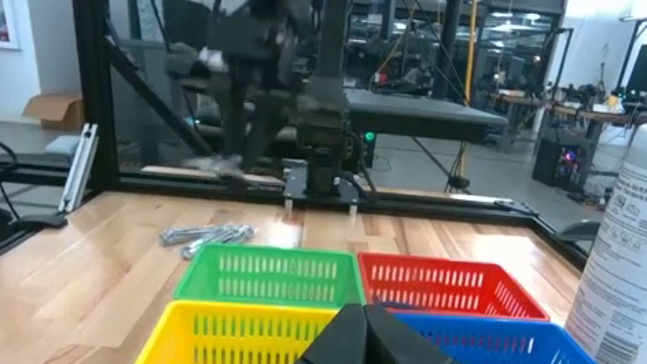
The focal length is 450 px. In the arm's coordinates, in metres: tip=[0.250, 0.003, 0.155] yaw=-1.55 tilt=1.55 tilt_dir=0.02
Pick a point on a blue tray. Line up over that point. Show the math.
Blue tray: at (518, 353)
Where the gripper would land: below the image
Error right in the image ≈ 0.157 m
Error up in the image ≈ 0.206 m
Image right, in the arm's axes = (cos(yaw), sin(yaw)) = (cos(-1.55), sin(-1.55)) = (0.021, -1.000)
Image up, in the arm's axes = (-sin(yaw), cos(yaw)) = (1.000, 0.021)
Move = error right × image right + error up × image up = 0.157 × (0.021, -1.000) + 0.206 × (1.000, 0.021) = (0.209, -0.153) m
Target = tip + move = (0.250, 0.003) + (0.209, -0.153) = (0.459, -0.150) m
Distance to move = √(0.209² + (-0.153)²) = 0.259 m
Lined up before the move (within 0.02 m)? 0.259 ≥ 0.02, so no
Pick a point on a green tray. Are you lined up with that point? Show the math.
Green tray: at (238, 274)
Where the gripper would land: below the image
Error right in the image ≈ -0.088 m
Error up in the image ≈ 0.308 m
Image right, in the arm's axes = (cos(yaw), sin(yaw)) = (cos(-1.55), sin(-1.55)) = (0.021, -1.000)
Image up, in the arm's axes = (-sin(yaw), cos(yaw)) = (1.000, 0.021)
Move = error right × image right + error up × image up = -0.088 × (0.021, -1.000) + 0.308 × (1.000, 0.021) = (0.306, 0.094) m
Target = tip + move = (0.250, 0.003) + (0.306, 0.094) = (0.556, 0.097) m
Distance to move = √(0.306² + 0.094²) = 0.320 m
Lined up (within 0.02 m)? 0.320 ≥ 0.02, so no
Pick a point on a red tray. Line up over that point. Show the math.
Red tray: at (411, 283)
Where the gripper would land: below the image
Error right in the image ≈ 0.089 m
Error up in the image ≈ 0.316 m
Image right, in the arm's axes = (cos(yaw), sin(yaw)) = (cos(-1.55), sin(-1.55)) = (0.021, -1.000)
Image up, in the arm's axes = (-sin(yaw), cos(yaw)) = (1.000, 0.021)
Move = error right × image right + error up × image up = 0.089 × (0.021, -1.000) + 0.316 × (1.000, 0.021) = (0.318, -0.082) m
Target = tip + move = (0.250, 0.003) + (0.318, -0.082) = (0.568, -0.079) m
Distance to move = √(0.318² + (-0.082)²) = 0.328 m
Lined up before the move (within 0.02 m)? 0.328 ≥ 0.02, so no
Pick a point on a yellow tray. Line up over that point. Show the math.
Yellow tray: at (223, 346)
Where the gripper would land: below the image
Error right in the image ≈ -0.078 m
Error up in the image ≈ 0.193 m
Image right, in the arm's axes = (cos(yaw), sin(yaw)) = (cos(-1.55), sin(-1.55)) = (0.021, -1.000)
Image up, in the arm's axes = (-sin(yaw), cos(yaw)) = (1.000, 0.021)
Move = error right × image right + error up × image up = -0.078 × (0.021, -1.000) + 0.193 × (1.000, 0.021) = (0.191, 0.082) m
Target = tip + move = (0.250, 0.003) + (0.191, 0.082) = (0.441, 0.085) m
Distance to move = √(0.191² + 0.082²) = 0.208 m
Lined up before the move (within 0.02 m)? 0.208 ≥ 0.02, so no
